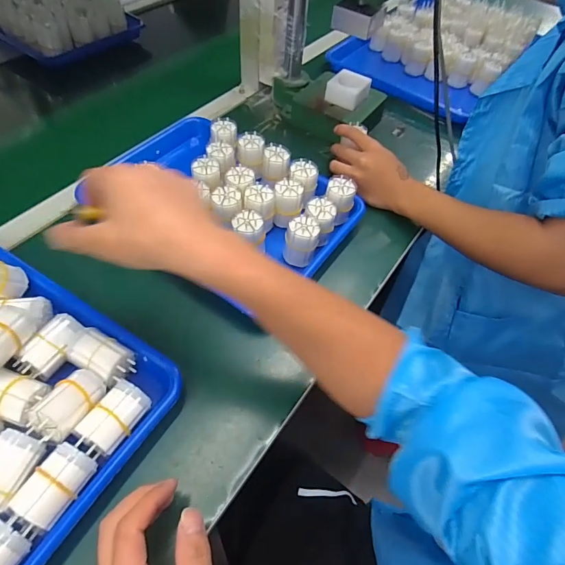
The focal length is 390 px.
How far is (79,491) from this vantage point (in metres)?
0.32

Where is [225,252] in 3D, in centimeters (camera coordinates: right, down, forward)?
(-4.4, -2.3, 30.3)

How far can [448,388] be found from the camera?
291 millimetres

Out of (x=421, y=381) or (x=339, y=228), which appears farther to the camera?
(x=339, y=228)

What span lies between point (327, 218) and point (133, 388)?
285 millimetres

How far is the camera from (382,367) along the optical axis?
11.89 inches

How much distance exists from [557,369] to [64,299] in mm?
681

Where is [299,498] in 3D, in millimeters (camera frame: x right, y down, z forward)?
(21, 264, 476)

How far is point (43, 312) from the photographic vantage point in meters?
0.40

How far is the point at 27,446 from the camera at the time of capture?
327 millimetres

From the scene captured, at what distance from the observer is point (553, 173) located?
39.4 centimetres

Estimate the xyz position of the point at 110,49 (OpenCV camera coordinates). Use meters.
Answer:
(-0.371, -0.503, 0.839)

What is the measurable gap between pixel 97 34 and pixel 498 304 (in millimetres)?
889

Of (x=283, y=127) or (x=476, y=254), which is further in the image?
(x=283, y=127)

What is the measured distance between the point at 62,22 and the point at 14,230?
0.49 m

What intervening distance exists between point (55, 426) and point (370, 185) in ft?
1.53

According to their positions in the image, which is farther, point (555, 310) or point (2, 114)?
point (2, 114)

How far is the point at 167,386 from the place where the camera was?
0.38 m

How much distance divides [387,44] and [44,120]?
1.41 metres

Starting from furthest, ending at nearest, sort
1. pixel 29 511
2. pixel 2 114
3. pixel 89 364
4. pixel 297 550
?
1. pixel 2 114
2. pixel 297 550
3. pixel 89 364
4. pixel 29 511

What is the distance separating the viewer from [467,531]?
23.8 centimetres

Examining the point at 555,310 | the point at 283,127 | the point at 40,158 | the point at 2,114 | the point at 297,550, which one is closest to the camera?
the point at 297,550

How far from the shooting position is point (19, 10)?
29.24 inches
